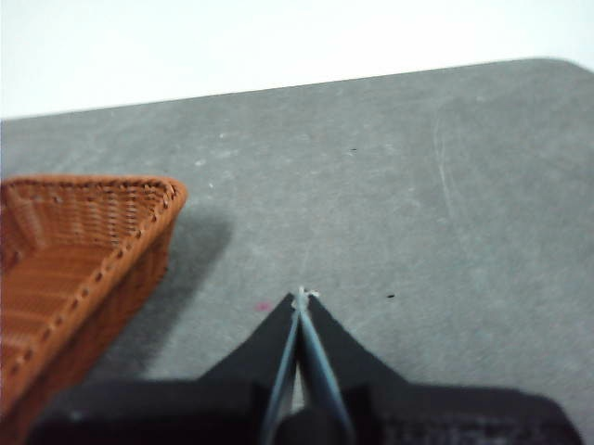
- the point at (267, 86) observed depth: 0.720 m
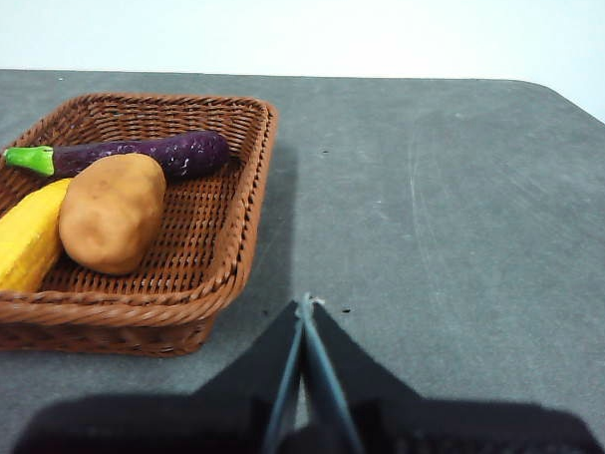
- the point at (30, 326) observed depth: 0.233 m
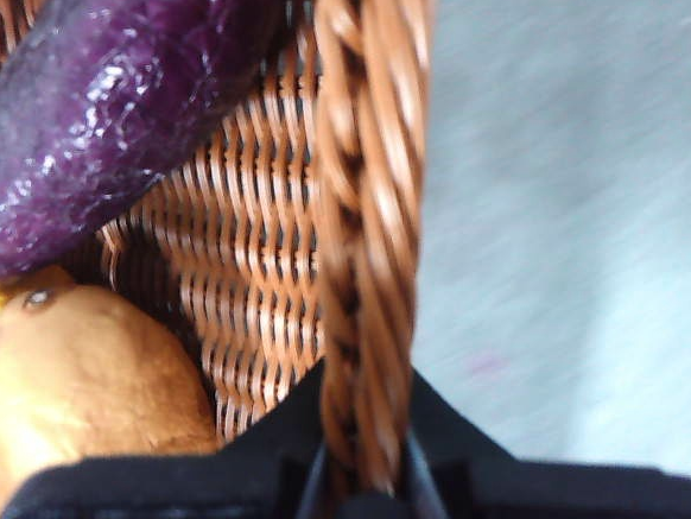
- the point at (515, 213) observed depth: 0.168 m
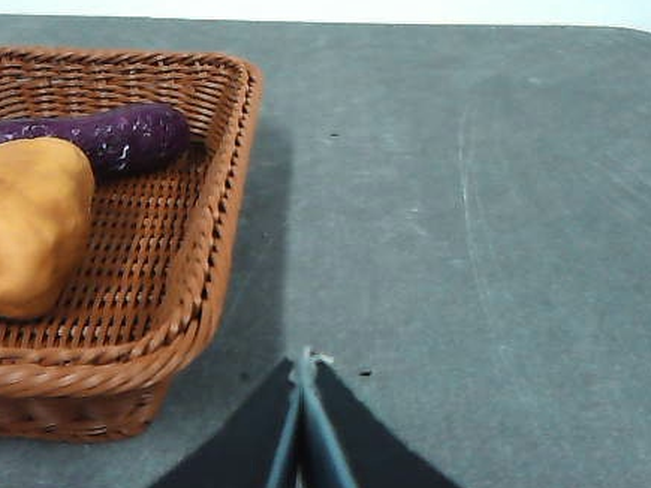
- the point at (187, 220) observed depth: 0.369 m
